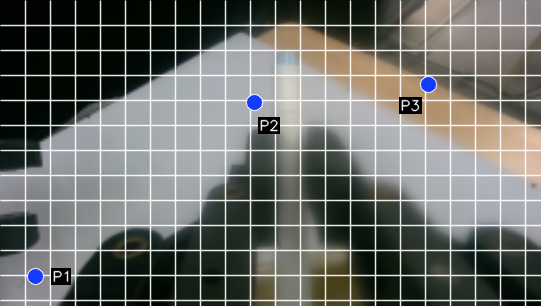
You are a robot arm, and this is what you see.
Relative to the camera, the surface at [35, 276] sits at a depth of 22.5 cm.
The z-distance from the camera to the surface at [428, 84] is 36.9 cm.
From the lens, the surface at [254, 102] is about 33.6 cm away.
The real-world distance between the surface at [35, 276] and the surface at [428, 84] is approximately 46.9 cm.
